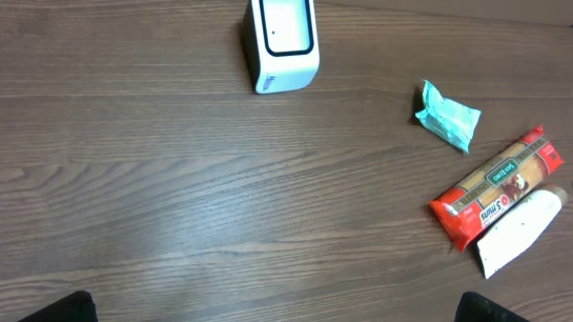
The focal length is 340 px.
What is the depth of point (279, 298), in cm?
45.0
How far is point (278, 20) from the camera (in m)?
0.444
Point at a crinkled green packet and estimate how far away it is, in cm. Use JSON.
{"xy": [447, 117], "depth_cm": 56.8}
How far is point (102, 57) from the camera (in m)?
0.444
